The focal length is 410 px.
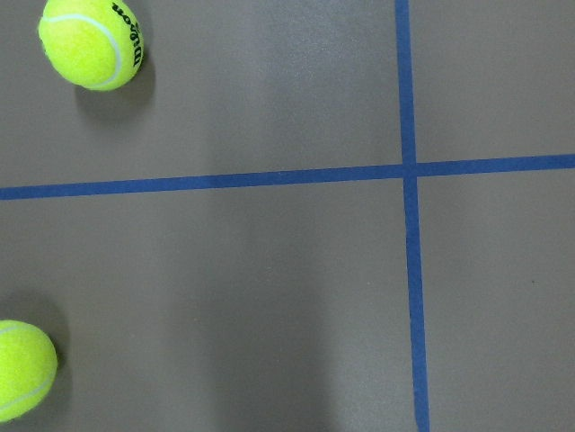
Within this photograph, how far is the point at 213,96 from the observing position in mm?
325

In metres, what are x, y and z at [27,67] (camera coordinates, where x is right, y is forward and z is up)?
(-0.215, 0.341, 0.122)

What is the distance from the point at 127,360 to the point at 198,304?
7.3cm

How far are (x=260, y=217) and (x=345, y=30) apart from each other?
156mm

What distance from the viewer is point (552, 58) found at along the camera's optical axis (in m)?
0.299

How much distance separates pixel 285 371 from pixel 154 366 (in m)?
0.103

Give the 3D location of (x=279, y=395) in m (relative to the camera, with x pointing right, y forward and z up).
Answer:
(-0.006, 0.316, -0.138)

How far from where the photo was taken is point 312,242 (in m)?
0.315

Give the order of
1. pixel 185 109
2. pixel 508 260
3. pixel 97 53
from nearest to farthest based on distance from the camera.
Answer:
pixel 97 53
pixel 508 260
pixel 185 109

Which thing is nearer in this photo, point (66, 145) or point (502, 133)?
point (502, 133)

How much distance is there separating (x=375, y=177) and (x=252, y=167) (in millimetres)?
93

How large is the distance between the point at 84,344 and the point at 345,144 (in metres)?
0.259

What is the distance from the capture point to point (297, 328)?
315 mm

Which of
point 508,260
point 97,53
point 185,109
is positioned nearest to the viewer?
point 97,53

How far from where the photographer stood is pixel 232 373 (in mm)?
319

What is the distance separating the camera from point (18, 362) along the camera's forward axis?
0.281 meters

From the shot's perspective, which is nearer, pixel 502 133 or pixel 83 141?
pixel 502 133

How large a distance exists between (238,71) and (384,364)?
24.9 centimetres

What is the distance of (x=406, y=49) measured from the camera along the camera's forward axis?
0.310 metres

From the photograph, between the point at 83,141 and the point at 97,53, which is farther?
the point at 83,141

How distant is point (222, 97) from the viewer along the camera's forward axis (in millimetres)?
324

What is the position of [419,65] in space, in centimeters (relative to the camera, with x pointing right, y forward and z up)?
(9.8, 30.9, 11.1)

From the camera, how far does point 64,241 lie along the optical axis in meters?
0.334
